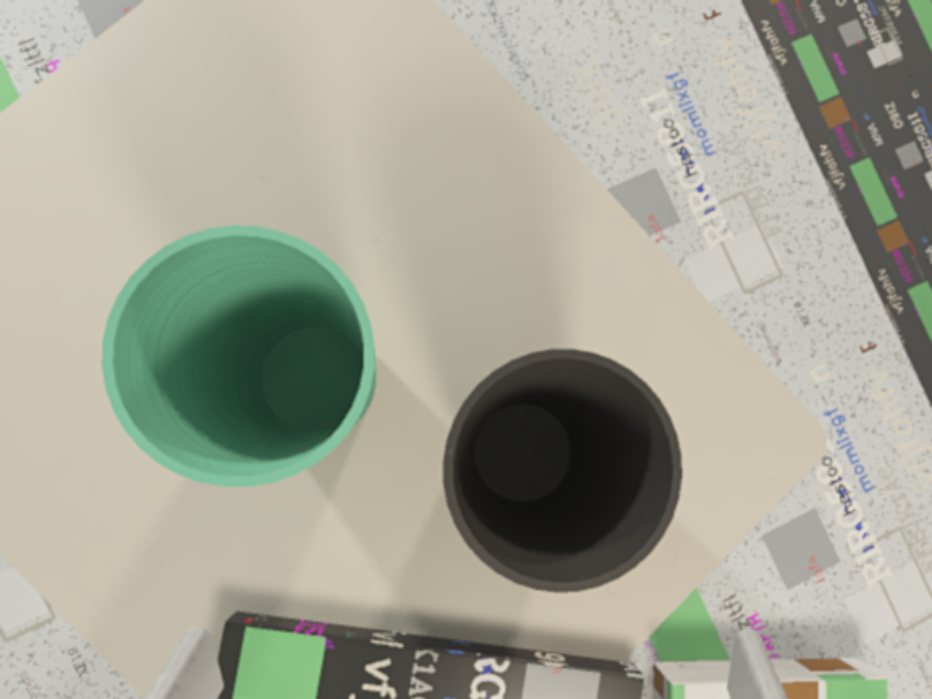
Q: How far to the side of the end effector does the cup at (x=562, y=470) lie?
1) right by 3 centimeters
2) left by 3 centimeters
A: 1
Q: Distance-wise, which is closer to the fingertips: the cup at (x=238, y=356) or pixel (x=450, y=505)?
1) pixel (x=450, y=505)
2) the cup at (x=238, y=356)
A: 1
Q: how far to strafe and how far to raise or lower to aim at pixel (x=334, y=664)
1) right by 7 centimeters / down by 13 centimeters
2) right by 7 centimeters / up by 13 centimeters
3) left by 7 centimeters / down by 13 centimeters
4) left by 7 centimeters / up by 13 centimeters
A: 3
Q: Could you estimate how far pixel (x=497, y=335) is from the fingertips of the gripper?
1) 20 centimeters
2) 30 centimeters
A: 1
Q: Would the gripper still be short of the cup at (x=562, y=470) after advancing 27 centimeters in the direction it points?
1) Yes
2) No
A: 2
